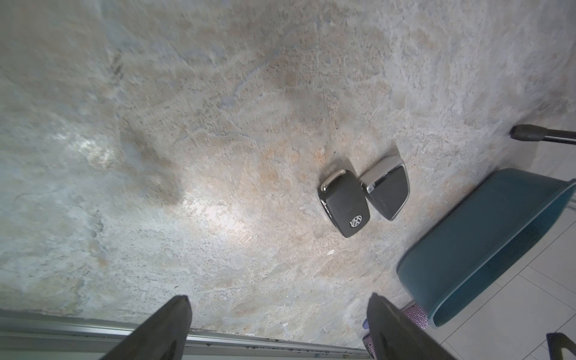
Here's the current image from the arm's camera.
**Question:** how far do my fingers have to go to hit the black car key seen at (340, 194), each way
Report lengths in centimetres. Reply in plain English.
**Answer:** 4.6 cm right, 1.5 cm up and 7.3 cm forward from the fingertips.

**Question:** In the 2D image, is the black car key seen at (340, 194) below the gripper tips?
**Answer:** No.

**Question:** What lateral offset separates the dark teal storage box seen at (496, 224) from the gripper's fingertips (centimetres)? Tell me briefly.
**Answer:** 26.6 cm right.

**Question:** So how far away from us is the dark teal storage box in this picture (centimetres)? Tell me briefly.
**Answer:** Maybe 24.6 cm.

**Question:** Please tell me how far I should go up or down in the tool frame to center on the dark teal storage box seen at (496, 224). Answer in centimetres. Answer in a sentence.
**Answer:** For the arm to point straight at the dark teal storage box seen at (496, 224), its up/down shift in the gripper's own frame is 5.9 cm down.

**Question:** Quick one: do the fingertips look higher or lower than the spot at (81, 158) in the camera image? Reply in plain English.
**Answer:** The fingertips are lower in the camera image.

